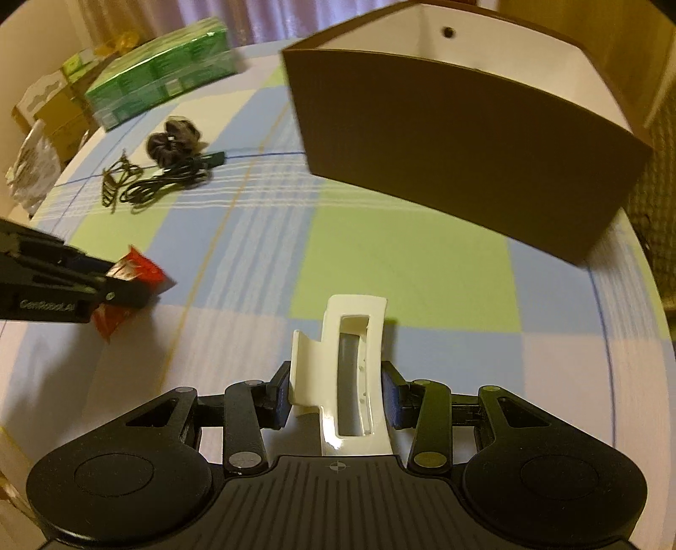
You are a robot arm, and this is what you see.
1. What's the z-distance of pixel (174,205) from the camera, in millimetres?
268
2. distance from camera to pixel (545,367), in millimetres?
161
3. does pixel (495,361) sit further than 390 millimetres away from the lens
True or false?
False
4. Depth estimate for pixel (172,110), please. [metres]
0.392
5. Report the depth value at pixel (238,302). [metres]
0.205
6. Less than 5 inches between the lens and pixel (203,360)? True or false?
False
